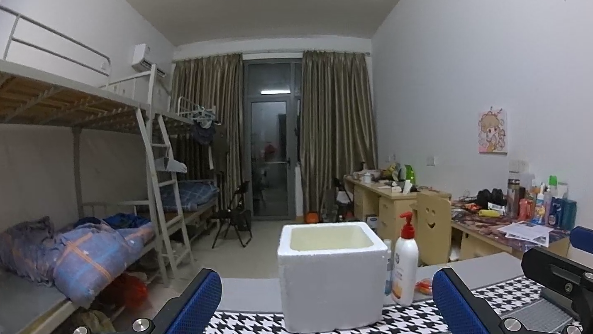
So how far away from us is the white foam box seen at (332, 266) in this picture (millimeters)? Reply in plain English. The distance between the lens and the white foam box seen at (332, 266) is 390mm.
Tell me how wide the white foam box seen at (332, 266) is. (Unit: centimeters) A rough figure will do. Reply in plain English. The white foam box seen at (332, 266) has a width of 17cm.
